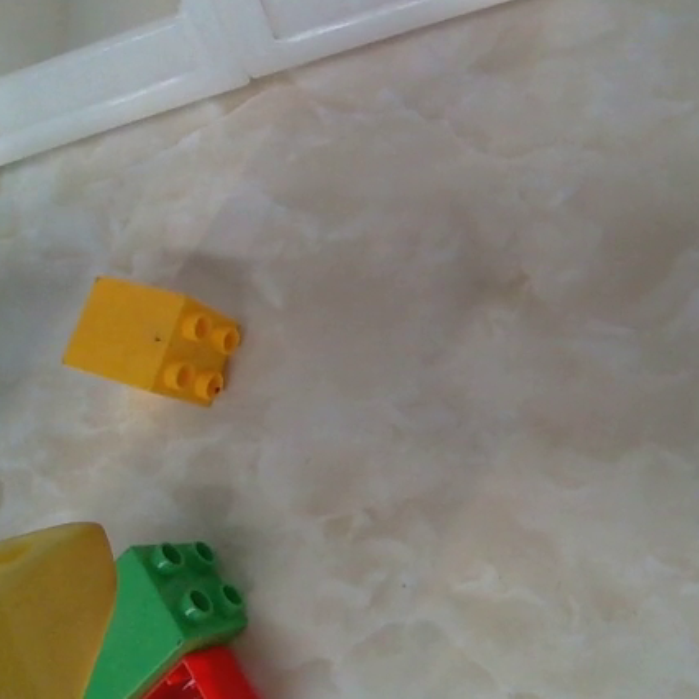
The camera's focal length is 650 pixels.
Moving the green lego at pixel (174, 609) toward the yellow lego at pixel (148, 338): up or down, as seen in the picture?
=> Up
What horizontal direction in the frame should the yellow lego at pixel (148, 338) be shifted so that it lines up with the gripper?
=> Right
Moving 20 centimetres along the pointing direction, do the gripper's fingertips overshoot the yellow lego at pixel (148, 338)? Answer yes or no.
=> Yes
